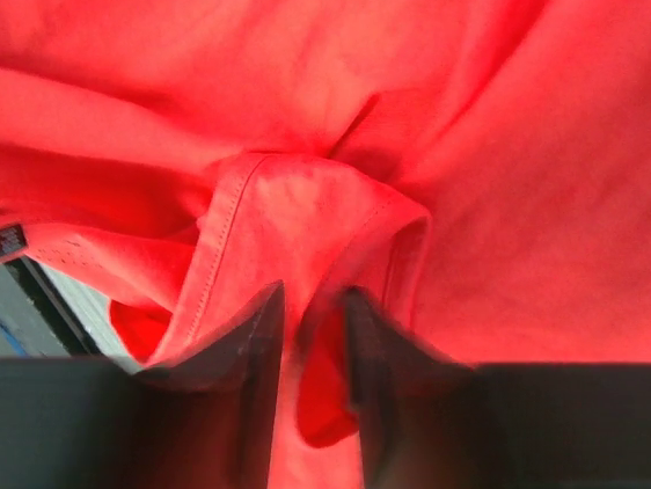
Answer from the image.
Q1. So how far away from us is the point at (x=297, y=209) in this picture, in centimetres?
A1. 14.6 cm

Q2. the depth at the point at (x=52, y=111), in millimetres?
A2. 170 mm

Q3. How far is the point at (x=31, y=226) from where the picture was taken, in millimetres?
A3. 160 mm

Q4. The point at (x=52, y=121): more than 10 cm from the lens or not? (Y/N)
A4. Y

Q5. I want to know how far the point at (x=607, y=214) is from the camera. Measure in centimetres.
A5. 12.9 cm

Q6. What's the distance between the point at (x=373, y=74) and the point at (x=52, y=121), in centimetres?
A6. 12.3 cm

